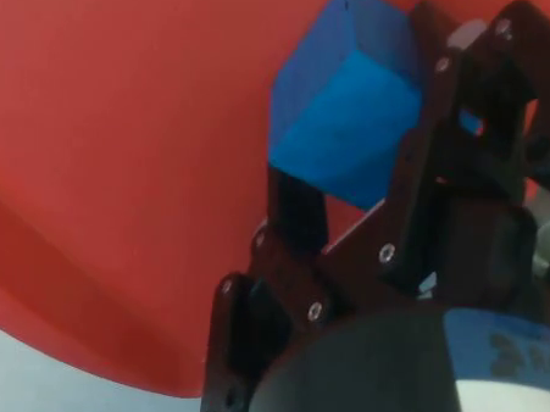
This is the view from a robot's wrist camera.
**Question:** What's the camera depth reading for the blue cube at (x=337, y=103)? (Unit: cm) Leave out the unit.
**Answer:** 21.2

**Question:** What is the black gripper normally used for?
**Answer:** It is used for grasping and holding objects.

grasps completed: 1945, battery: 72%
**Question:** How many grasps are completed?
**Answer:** 1945 grasps have been completed.

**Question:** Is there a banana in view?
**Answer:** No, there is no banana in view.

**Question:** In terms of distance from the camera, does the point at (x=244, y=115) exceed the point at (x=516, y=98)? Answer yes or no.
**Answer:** Yes.

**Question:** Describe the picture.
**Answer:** A black mechanical gripper is at a blue block over a curved red surface, with a pale area at the lower left.

